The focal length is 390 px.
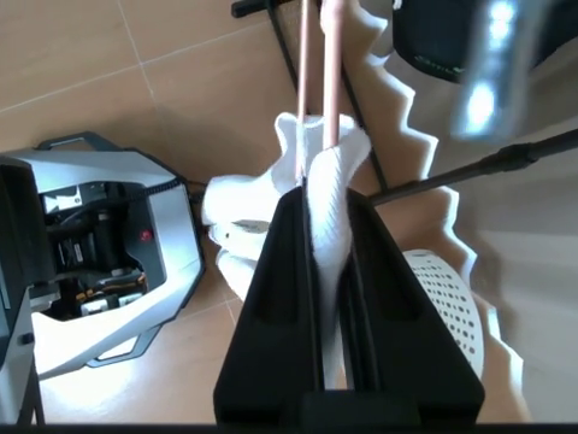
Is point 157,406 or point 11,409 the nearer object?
point 11,409

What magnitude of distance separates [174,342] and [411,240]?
0.816 meters

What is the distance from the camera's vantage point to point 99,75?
1189mm

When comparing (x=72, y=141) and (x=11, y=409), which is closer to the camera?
(x=11, y=409)

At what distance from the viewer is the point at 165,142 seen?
120.0 cm

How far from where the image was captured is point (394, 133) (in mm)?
1243

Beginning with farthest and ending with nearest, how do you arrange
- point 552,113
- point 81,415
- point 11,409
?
point 81,415, point 552,113, point 11,409

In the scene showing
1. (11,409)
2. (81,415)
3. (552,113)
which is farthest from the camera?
(81,415)

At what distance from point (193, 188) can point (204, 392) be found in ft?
2.087

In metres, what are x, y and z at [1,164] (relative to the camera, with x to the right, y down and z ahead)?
(-0.314, -0.057, 0.423)

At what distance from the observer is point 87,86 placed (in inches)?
46.68

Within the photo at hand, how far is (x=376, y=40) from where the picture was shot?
1.240 meters

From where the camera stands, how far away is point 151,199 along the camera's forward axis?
96.3 centimetres

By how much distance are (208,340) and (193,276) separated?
0.325 meters

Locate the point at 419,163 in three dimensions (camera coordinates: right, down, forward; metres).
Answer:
(0.425, -0.173, 1.240)

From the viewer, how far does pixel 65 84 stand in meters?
1.182

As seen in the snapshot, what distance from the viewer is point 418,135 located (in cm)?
124.2

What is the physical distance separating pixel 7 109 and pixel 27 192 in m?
0.961

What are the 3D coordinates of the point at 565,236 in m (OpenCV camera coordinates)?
(0.607, 0.044, 0.826)

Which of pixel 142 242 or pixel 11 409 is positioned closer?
pixel 11 409

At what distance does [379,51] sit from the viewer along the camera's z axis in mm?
1241

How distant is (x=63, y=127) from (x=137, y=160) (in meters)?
0.401

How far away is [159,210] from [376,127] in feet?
2.362
